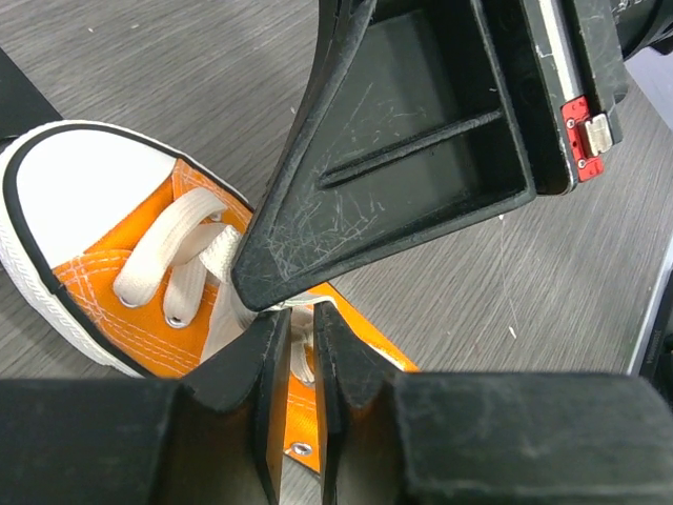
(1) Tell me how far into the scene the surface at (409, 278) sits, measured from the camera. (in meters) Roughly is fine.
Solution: 0.27m.
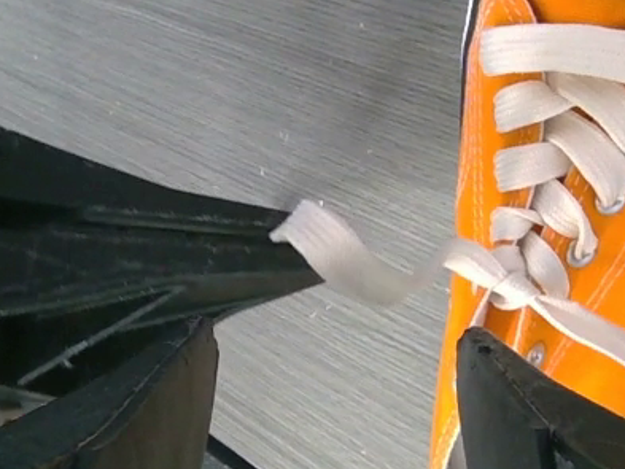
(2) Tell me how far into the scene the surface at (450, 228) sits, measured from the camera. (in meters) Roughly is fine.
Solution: 0.27m.
